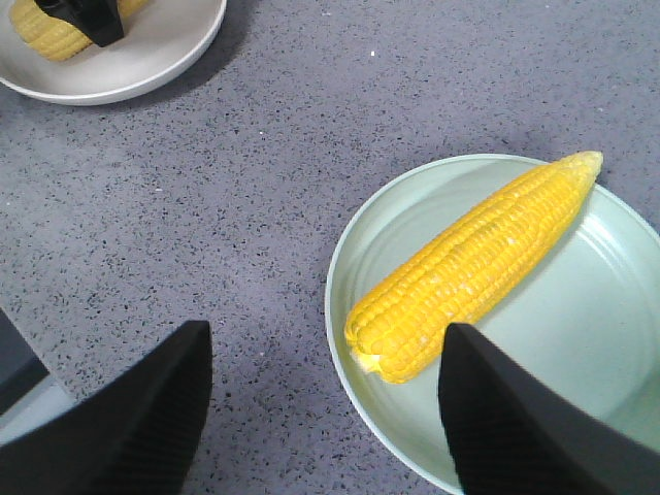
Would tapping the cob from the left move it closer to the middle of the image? no
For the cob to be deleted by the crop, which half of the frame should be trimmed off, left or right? right
